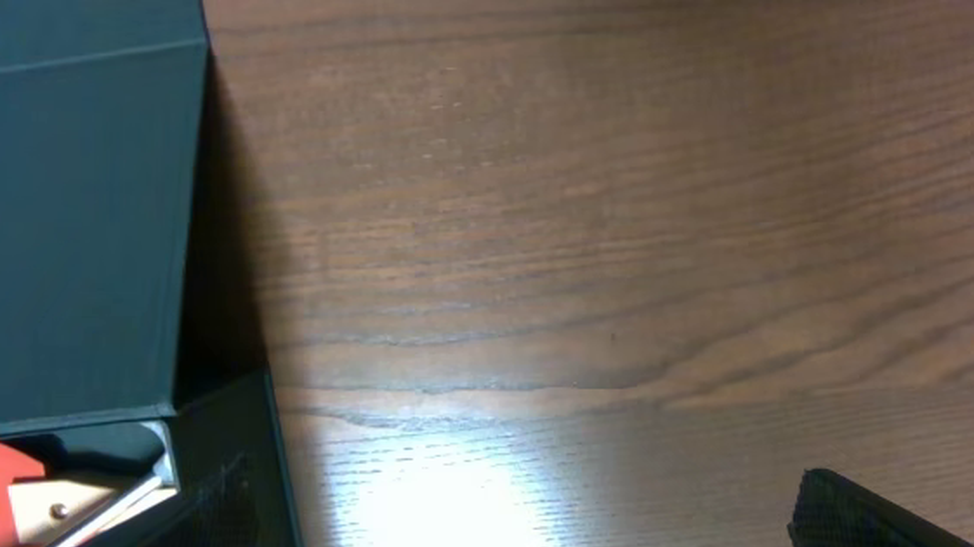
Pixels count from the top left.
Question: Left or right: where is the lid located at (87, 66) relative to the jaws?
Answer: From what I can see, left.

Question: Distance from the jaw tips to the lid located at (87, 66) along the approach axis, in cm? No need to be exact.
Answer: About 23 cm, forward only.

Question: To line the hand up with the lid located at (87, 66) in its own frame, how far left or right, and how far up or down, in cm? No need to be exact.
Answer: You'd move 22 cm to the left and 7 cm up.

